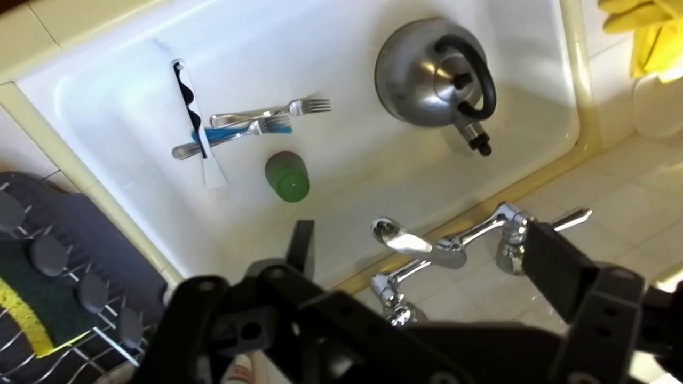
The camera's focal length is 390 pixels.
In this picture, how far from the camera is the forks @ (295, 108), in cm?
It's 71.3 centimeters away.
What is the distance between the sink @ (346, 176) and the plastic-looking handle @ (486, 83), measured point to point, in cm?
roughly 33.2 centimeters
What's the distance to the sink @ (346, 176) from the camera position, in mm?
Its depth is about 790 millimeters.
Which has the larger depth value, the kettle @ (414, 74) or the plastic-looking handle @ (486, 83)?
The kettle is more distant.
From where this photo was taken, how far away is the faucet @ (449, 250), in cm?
Estimated at 49.0 centimeters.
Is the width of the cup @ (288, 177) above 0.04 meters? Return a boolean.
true
